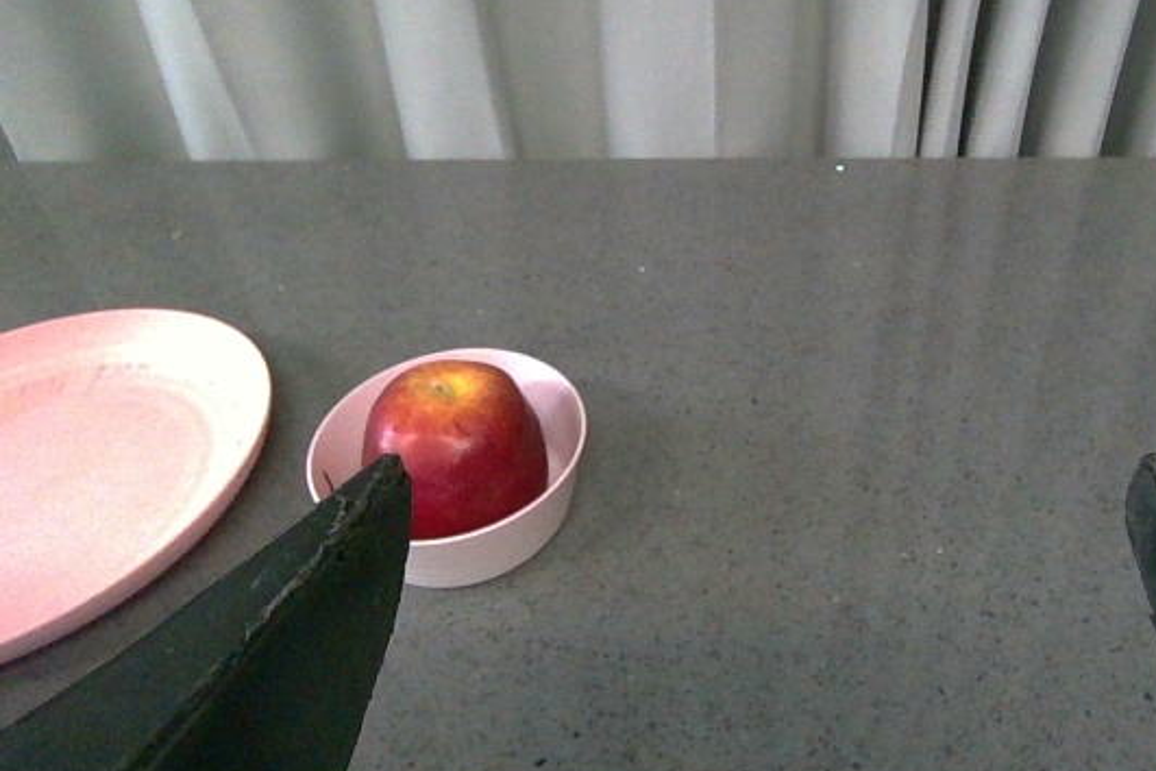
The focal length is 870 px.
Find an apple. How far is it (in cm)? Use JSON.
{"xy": [462, 427], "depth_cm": 34.9}
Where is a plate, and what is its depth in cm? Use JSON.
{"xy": [133, 410], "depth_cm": 45.8}
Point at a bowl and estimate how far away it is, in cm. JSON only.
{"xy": [466, 558], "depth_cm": 35.7}
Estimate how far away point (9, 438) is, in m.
0.440
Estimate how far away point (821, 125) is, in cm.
73.8
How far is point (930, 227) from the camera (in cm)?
63.3
